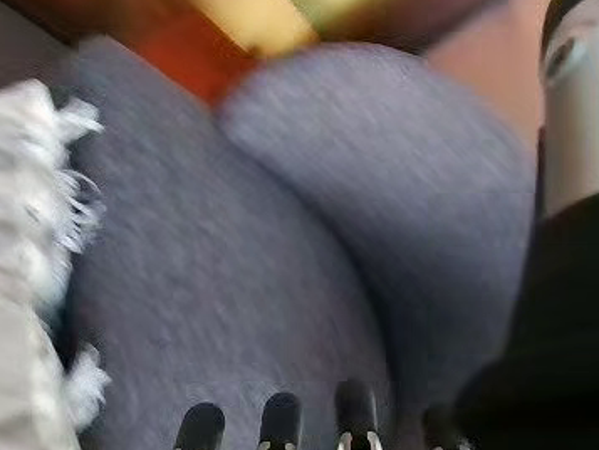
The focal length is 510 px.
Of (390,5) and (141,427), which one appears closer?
(141,427)

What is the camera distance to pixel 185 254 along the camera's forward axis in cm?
57.0

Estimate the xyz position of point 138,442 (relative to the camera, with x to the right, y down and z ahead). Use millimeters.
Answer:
(-139, 188, 430)

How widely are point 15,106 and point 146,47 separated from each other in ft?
2.753

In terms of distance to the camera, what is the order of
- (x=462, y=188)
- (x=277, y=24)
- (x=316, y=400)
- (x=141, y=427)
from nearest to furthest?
(x=141, y=427) < (x=316, y=400) < (x=462, y=188) < (x=277, y=24)

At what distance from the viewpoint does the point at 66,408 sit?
427mm

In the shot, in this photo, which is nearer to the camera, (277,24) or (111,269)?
(111,269)

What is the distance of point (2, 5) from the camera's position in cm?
112.8

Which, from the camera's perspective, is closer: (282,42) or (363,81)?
(363,81)

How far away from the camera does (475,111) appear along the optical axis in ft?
2.893

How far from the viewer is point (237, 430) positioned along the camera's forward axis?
0.507 metres

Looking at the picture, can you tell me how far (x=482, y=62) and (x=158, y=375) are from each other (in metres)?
1.118

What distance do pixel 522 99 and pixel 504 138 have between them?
0.327 metres

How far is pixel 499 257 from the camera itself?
89.6cm

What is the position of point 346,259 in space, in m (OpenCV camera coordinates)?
(0.088, 0.065, 0.947)

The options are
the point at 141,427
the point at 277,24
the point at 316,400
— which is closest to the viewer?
the point at 141,427

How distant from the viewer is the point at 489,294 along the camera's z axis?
2.880ft

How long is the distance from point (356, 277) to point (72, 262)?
54.7 cm

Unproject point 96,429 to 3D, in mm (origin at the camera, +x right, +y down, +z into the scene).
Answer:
(-174, 176, 431)

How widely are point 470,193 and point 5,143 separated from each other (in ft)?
2.323

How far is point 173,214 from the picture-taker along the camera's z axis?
58.8 centimetres

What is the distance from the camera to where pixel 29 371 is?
0.413 m

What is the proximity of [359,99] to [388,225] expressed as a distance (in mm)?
245
